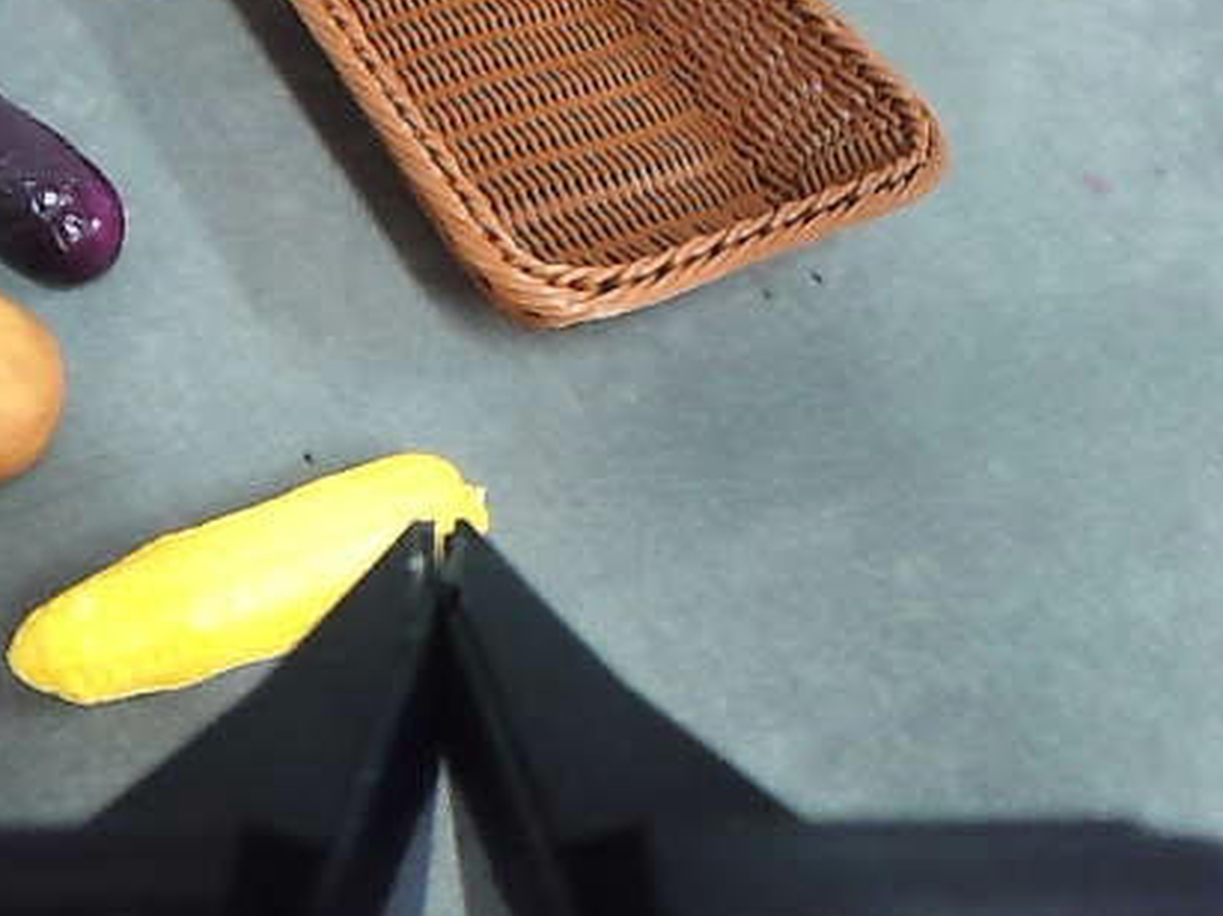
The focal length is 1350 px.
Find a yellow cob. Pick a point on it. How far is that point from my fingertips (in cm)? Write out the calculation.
Where the fingertips would meet: pixel (438, 564), depth: about 13.3 cm
Yellow cob: pixel (233, 584), depth: about 35.9 cm
Ahead = object depth - fingertip depth = 35.9 - 13.3 = 22.6 cm
Right of the fingertips: about -5.5 cm
Down from the fingertips: about 5.1 cm
Straight-line distance = sqrt(ahead^2 + right^2 + down^2) = sqrt(22.6^2 + (-5.5)^2 + 5.1^2) = 23.8 cm
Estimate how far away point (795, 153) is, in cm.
52.8
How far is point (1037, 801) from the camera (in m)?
0.408
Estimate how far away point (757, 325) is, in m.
0.503
